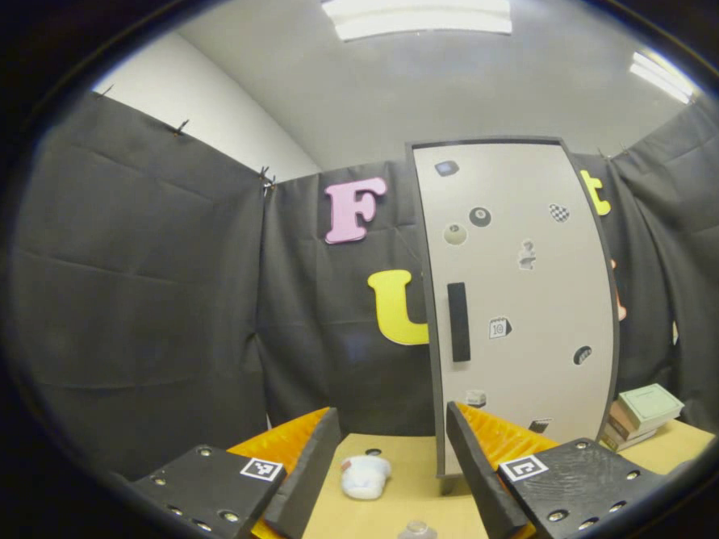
Say the depth of pixel [298, 115].
(1) 1.174 m
(2) 2.262 m
(2)
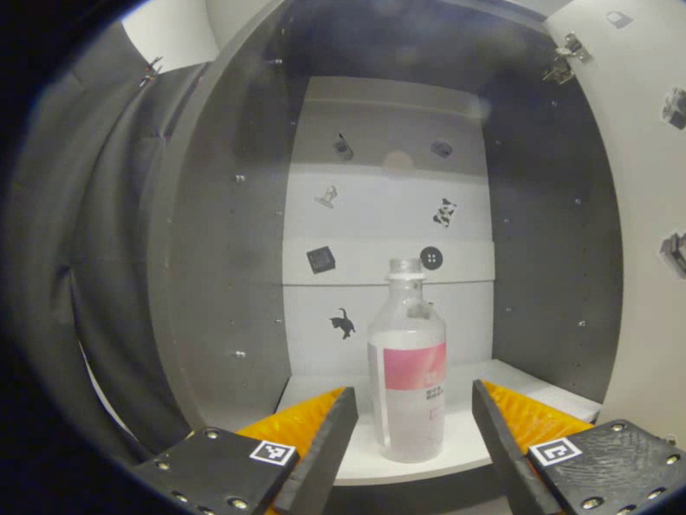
Say the depth of pixel [472, 207].
(1) 0.453 m
(2) 1.887 m
(3) 0.925 m
(1)
